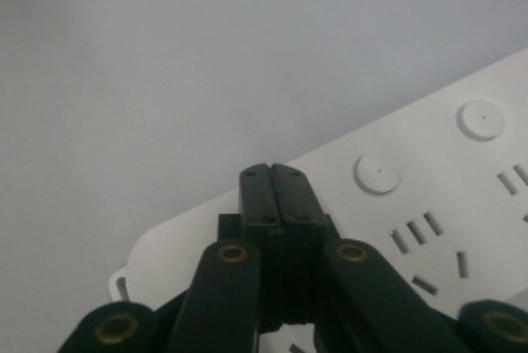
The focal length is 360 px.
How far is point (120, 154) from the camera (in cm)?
15.5
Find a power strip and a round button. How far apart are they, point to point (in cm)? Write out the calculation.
Power strip: pixel (490, 179), depth ≈ 11.4 cm
Round button: pixel (378, 173), depth ≈ 11.5 cm
Offset across the image ≈ 3.6 cm
Depth offset = 11.5 - 11.4 = 0.1 cm
Total distance = sqrt(offset across the image^2 + depth offset^2) = sqrt(3.6^2 + 0.1^2) = 3.6 cm
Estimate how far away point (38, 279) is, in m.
0.139
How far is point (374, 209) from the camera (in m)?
0.112
